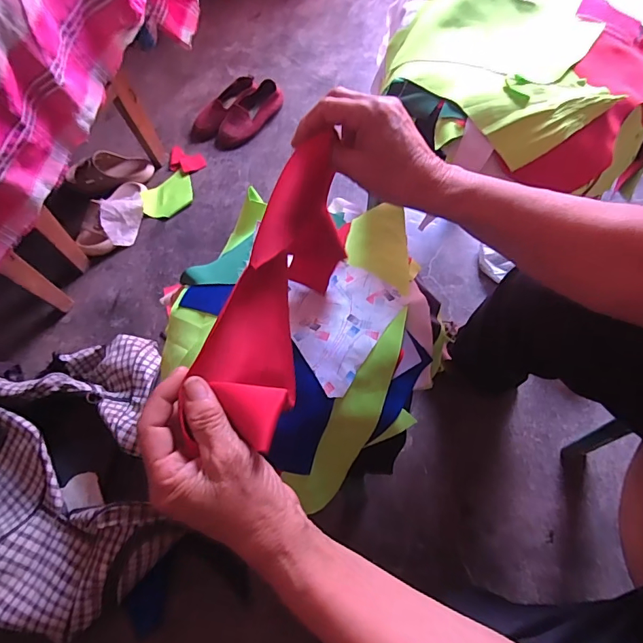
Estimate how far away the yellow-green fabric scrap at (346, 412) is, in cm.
48.2
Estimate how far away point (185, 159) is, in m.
1.089
